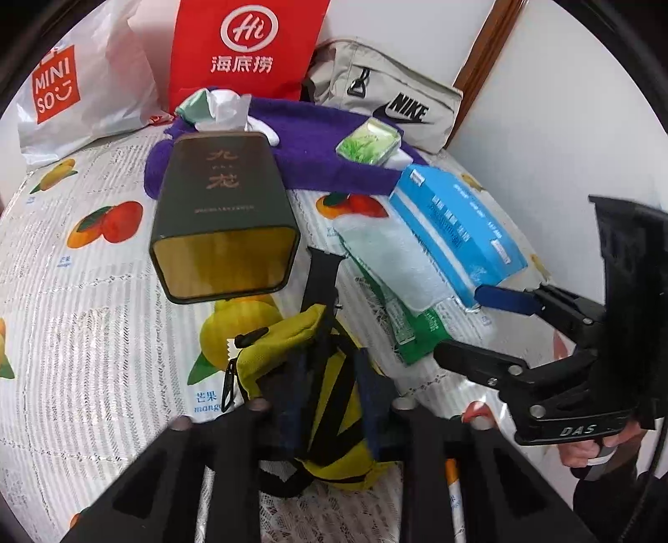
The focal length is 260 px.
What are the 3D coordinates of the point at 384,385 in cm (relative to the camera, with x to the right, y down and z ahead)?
(2.1, 3.6, 9.0)

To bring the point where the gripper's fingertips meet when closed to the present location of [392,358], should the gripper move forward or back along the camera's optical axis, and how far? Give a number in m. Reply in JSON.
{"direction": "forward", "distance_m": 0.039}

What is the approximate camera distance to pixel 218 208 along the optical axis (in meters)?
0.116

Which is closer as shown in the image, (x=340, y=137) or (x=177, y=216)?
(x=177, y=216)

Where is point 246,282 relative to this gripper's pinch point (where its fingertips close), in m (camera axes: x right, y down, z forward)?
(-0.051, -0.040, 0.023)

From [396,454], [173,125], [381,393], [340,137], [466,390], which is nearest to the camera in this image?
[396,454]

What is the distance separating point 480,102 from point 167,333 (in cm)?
86.5

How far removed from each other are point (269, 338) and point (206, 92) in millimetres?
292

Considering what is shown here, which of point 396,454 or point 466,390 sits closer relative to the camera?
point 396,454

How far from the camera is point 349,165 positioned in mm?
237

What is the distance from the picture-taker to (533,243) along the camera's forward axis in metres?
0.504

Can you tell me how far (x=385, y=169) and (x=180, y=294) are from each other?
0.234m

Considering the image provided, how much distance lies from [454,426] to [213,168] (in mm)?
175

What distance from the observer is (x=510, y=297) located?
0.168 meters

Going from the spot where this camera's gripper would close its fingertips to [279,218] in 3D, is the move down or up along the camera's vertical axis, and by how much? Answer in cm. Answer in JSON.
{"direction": "up", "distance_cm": 7.1}

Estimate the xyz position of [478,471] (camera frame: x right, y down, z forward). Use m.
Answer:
(0.040, 0.049, 0.048)

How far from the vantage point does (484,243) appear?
19.7cm

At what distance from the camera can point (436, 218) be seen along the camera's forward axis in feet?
0.756

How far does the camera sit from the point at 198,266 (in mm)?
124

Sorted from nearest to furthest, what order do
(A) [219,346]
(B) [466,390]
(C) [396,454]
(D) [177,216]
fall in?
1. (C) [396,454]
2. (D) [177,216]
3. (A) [219,346]
4. (B) [466,390]

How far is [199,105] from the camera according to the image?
0.699ft

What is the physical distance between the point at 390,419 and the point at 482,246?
185 mm

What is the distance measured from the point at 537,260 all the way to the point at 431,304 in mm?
366

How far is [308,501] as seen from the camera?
0.340 ft

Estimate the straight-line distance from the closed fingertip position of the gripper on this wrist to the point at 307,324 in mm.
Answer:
21

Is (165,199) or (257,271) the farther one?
(257,271)

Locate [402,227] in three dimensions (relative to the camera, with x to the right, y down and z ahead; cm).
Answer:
(7.8, -6.9, 26.4)
